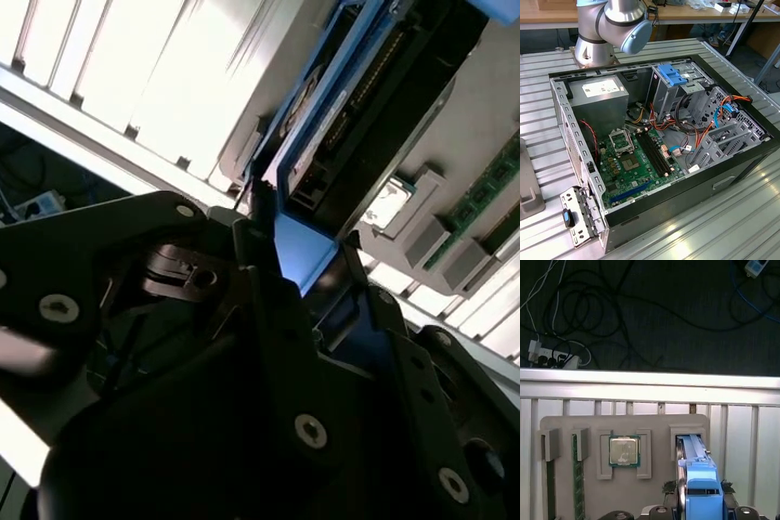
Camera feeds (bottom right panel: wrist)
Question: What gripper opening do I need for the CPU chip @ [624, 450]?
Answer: ~3.6 cm

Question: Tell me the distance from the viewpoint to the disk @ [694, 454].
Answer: ~17.8 cm

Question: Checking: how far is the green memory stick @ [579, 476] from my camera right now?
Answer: ~28.0 cm

